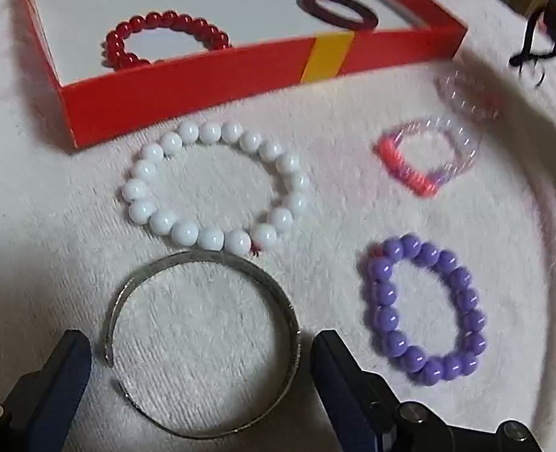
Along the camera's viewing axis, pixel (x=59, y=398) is 7 centimeters out.
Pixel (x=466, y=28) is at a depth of 23 centimeters.
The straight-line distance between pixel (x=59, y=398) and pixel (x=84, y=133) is 11 centimeters.
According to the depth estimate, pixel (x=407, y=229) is 16 centimeters from the camera.
